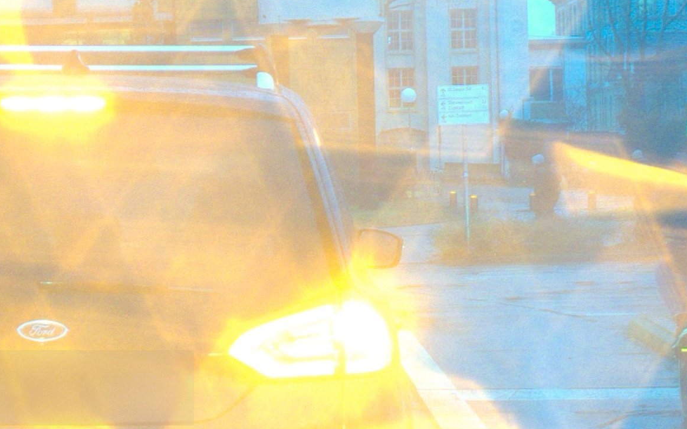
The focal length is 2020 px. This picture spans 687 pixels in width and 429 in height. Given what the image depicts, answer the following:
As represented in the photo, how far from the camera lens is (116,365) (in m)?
4.73

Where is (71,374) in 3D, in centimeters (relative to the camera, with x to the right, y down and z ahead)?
(-64, 37, 472)

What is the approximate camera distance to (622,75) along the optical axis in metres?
12.6

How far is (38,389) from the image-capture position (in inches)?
186

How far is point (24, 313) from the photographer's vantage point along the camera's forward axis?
4.70 meters

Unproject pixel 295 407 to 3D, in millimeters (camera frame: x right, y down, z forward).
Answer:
(-115, 453, 4787)

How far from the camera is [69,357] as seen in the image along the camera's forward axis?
15.4 feet

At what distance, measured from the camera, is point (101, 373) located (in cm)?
471

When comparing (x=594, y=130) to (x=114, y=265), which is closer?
(x=114, y=265)

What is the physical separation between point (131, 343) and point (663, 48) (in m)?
8.32

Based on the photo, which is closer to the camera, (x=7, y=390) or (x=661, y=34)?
(x=7, y=390)

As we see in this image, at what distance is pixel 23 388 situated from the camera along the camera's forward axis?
15.6ft

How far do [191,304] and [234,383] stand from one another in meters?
0.21

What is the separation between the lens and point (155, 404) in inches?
186

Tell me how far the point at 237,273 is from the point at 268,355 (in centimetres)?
21

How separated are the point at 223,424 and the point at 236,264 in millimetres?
375

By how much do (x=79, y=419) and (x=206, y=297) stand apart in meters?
0.41

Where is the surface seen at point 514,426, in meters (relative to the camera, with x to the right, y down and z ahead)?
(1.06, 1.30, 12.56)

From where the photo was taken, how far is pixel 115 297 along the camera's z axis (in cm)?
472

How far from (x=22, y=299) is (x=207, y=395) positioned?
0.49 metres
